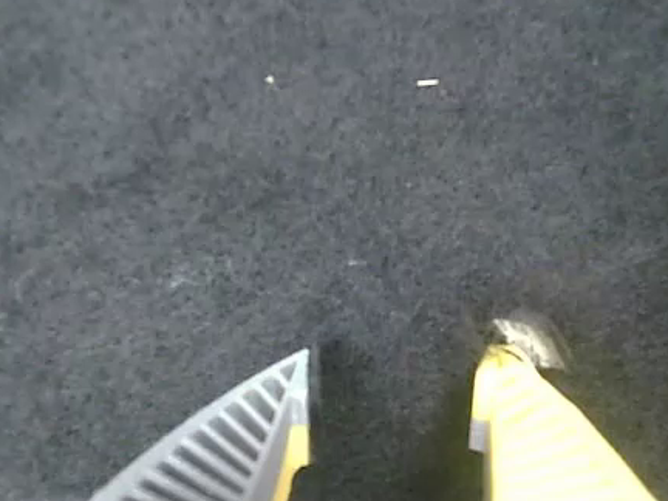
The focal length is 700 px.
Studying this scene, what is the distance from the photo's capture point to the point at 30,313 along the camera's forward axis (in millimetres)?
118

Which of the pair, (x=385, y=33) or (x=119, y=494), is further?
(x=385, y=33)

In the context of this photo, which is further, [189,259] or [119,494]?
[189,259]

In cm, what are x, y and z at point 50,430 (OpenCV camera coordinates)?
(-4.9, 3.1, 12.2)

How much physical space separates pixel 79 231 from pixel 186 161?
0.069 feet

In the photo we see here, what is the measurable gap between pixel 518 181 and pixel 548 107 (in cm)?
1.2

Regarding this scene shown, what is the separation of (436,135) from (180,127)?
0.04m

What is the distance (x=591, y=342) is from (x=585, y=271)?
0.041 ft

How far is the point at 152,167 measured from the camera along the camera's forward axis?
0.11m

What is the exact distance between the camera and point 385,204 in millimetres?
113

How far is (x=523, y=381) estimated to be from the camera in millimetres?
108

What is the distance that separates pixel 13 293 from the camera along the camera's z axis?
0.383 ft

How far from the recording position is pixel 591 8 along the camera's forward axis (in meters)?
0.11

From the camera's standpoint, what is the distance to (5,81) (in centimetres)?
10.9

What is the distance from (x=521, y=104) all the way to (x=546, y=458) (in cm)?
5.3

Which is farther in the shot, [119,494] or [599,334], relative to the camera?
[599,334]

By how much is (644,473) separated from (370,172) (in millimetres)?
73

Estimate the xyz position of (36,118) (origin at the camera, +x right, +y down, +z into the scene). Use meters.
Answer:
(-0.046, -0.020, 0.110)

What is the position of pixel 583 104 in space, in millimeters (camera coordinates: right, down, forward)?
(39, -23, 110)

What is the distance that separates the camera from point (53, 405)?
0.12 m

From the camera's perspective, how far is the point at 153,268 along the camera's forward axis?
116 millimetres
